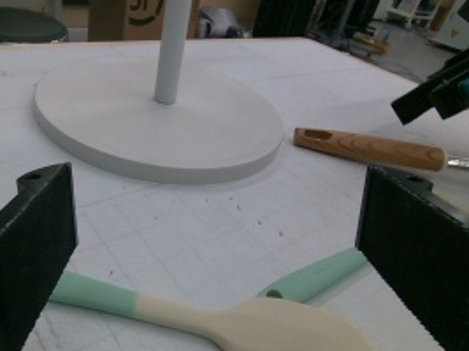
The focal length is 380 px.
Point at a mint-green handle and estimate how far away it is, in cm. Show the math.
Pixel: (311, 279)
Endpoints: (306, 267), (320, 291)
Size in the image = sqrt((320 - 306)^2 + (291 - 267)^2) = 28 px
Real size ≈ 1.4 cm
Distance = focal length * real size / size in the image = 380 * 1.4 / 28 = 19.0 cm
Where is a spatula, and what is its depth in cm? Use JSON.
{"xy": [283, 339], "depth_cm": 16.1}
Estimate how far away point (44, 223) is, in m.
0.083
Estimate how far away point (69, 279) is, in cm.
16.8
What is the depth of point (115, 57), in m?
0.427
